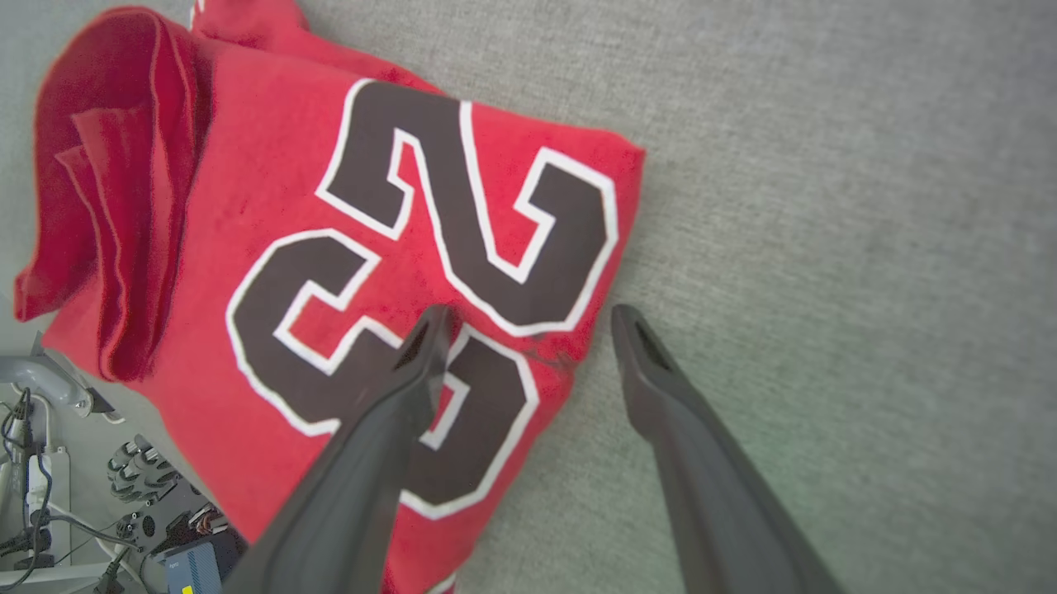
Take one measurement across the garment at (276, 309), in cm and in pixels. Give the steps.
True size: about 14.2 cm
Edges: (206, 482), (379, 59)
Apparent size = sqrt((379 - 206)^2 + (482 - 59)^2) = 457 px
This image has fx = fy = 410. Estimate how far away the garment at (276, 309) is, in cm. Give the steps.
Distance from the camera = focal length * true size / apparent size = 410 * 14.2 / 457 = 12.7 cm
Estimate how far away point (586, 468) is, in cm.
11.3
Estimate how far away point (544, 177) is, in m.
0.089
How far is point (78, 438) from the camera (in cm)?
75.7
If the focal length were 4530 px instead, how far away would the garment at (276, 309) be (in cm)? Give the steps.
Distance from the camera = focal length * true size / apparent size = 4530 * 14.2 / 457 = 140.8 cm
